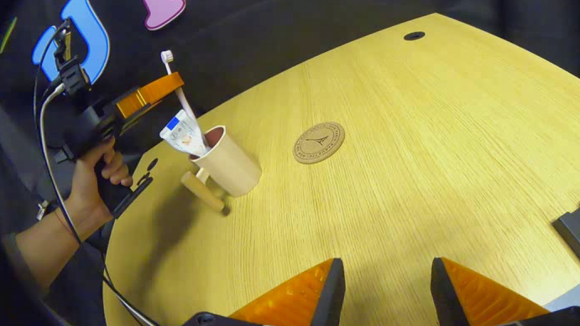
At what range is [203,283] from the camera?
351 millimetres

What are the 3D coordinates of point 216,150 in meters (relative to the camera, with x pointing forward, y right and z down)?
(0.381, -0.108, -0.019)

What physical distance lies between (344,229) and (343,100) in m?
0.28

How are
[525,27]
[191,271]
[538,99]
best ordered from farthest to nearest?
[525,27] > [191,271] > [538,99]

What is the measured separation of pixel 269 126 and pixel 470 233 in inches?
16.73

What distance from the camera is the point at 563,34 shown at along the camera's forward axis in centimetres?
33.1

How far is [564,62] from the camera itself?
377 mm

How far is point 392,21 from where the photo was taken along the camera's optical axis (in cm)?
61.5

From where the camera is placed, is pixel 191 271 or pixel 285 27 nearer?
pixel 191 271

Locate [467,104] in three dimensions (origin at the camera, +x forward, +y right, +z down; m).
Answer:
(0.313, 0.248, -0.096)

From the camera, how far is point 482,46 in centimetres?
38.1

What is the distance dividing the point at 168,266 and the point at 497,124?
585mm

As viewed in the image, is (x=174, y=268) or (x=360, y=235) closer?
(x=360, y=235)

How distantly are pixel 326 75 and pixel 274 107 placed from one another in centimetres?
14.2

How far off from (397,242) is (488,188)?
118 mm

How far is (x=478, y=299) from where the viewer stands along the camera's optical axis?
0.08m

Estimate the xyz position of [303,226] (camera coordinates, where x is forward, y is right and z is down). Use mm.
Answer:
(331, 13, 90)

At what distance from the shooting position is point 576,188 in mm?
153

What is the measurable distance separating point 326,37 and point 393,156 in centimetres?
49.7

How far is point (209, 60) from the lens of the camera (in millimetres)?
671

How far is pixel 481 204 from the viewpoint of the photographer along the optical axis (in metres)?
0.22

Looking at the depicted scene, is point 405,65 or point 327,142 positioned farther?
point 405,65

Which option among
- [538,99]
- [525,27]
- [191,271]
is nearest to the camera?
[538,99]
